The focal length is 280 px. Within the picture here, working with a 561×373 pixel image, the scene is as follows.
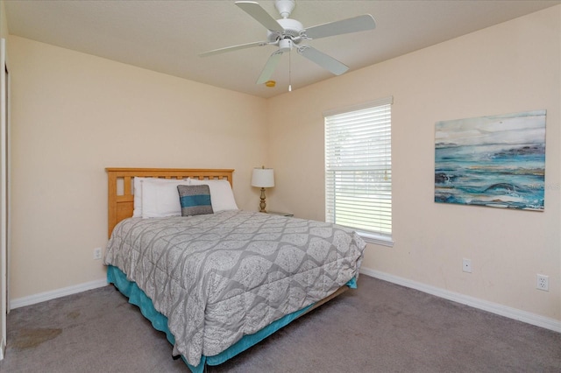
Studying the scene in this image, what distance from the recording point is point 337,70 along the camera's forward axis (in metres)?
2.24

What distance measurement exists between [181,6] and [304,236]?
6.49 feet

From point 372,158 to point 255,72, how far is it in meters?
1.75

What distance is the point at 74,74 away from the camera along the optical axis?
2.84 m

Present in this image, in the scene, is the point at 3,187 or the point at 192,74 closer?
the point at 3,187

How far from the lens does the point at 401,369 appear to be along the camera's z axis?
1725 millimetres

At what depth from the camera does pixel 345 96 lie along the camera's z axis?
349 cm

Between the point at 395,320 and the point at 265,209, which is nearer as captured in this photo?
the point at 395,320

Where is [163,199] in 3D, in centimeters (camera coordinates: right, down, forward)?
(-127, 14, 305)

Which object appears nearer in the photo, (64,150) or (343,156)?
(64,150)

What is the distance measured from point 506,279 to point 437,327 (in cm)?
78

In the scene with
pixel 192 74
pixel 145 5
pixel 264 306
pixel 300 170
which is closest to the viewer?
pixel 264 306

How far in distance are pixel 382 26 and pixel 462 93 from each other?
96 cm

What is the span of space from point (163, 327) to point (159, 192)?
152 centimetres

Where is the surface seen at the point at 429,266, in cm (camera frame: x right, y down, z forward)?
(151, 81, 284)

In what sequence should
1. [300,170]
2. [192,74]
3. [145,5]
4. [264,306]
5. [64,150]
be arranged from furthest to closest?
1. [300,170]
2. [192,74]
3. [64,150]
4. [145,5]
5. [264,306]

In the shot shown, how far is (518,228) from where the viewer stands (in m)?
2.32

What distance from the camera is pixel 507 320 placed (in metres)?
2.30

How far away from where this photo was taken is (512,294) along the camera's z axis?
235cm

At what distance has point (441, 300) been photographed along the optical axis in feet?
8.71

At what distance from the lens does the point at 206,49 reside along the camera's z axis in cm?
279

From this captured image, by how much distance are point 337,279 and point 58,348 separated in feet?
6.85

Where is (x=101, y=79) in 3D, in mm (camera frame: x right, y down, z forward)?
(-1912, -1145, 2996)
